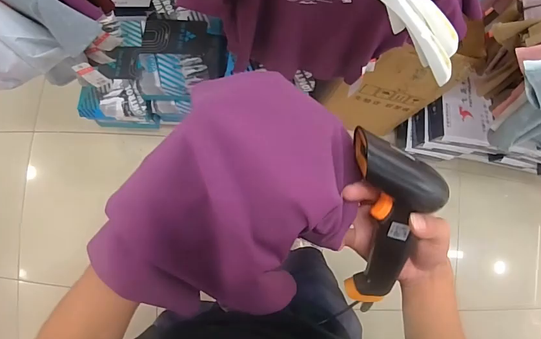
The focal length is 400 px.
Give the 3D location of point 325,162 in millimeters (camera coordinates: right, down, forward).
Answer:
(40, -6, 291)

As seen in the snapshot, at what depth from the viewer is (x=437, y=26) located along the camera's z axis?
1.539 feet

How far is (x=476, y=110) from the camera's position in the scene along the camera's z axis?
1135 millimetres

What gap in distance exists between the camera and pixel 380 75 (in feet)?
3.299

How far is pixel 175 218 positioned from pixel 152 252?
4.0 cm

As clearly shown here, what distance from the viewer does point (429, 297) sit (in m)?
0.384

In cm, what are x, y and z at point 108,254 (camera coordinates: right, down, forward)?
(-14.2, 7.0, 31.9)

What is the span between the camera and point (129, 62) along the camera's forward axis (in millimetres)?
1124

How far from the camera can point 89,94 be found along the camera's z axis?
3.579 feet

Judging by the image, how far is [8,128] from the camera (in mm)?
1254

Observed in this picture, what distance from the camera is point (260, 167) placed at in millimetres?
268

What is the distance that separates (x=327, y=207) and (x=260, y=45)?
0.542m

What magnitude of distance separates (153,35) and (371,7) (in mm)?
658

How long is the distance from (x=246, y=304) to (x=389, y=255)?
0.486ft

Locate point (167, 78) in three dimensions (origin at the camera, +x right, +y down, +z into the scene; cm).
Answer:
(-27.5, -24.8, 102.4)

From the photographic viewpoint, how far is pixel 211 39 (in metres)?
1.051
